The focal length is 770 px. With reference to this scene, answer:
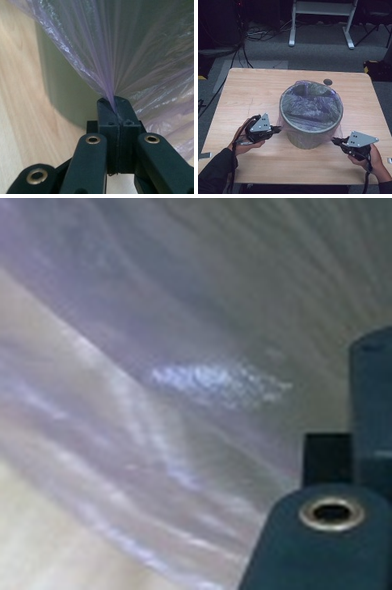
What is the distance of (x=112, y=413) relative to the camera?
0.751 ft

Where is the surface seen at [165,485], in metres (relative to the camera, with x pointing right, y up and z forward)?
(-0.007, -0.025, 0.217)

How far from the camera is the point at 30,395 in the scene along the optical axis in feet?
0.826

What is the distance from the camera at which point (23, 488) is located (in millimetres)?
240

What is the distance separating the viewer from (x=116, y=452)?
0.227 metres

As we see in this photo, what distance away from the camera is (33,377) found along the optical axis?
0.832 ft

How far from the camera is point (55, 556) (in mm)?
222

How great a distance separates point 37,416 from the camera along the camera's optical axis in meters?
0.248

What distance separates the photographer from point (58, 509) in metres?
0.231

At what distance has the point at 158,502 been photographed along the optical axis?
0.217 meters
